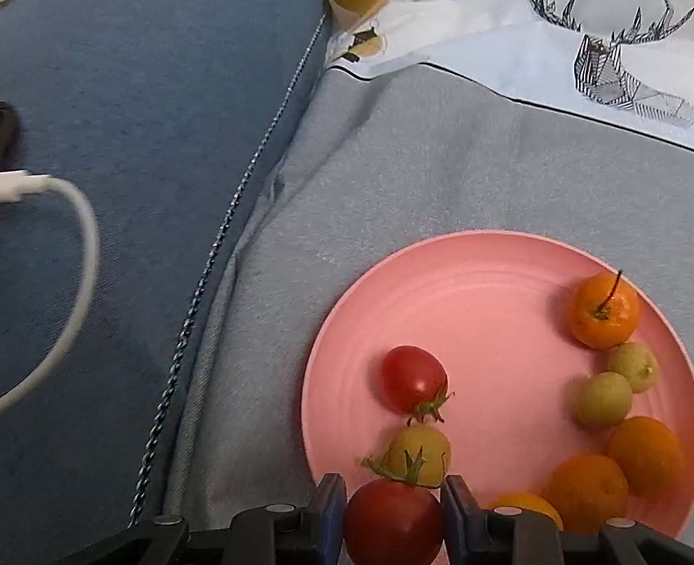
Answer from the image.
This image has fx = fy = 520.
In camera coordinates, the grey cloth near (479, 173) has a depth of 0.337 m.
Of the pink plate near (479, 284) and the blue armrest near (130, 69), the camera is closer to the blue armrest.
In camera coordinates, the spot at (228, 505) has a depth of 0.199 m.
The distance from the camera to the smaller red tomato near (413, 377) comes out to 0.229 m.
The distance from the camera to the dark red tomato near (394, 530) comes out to 0.117 m.
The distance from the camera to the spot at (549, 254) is 0.273 m.
